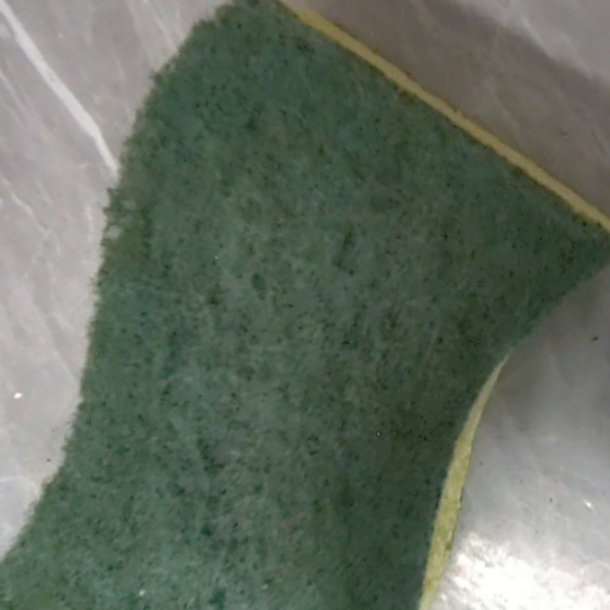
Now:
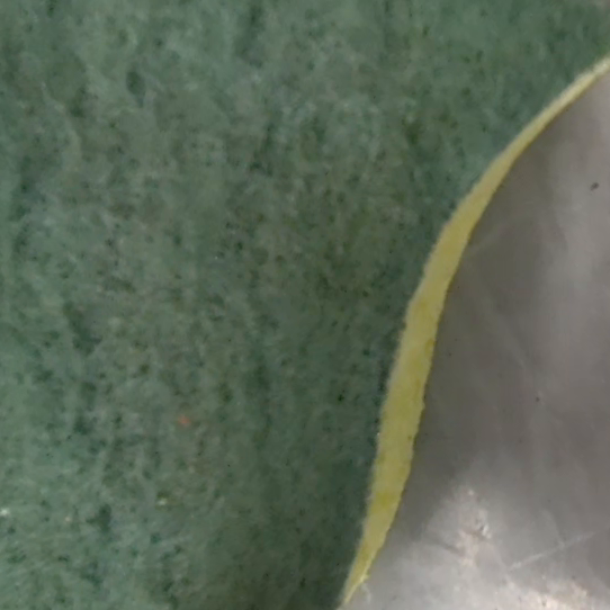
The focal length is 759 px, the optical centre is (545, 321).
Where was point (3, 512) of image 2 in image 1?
[141, 593]
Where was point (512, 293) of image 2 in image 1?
[531, 418]
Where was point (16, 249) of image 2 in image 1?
[163, 398]
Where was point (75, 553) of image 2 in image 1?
out of view
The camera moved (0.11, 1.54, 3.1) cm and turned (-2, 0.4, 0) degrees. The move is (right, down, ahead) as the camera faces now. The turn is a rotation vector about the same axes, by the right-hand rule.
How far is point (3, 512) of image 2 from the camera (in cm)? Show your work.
In image 1: (141, 593)
Lens distortion: small, but non-square pixels can throw off triangulation
Depth by eye: about 9.9 cm
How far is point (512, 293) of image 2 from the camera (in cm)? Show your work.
In image 1: (531, 418)
Lens distortion: small, but non-square pixels can throw off triangulation
Depth by eye: about 10.8 cm
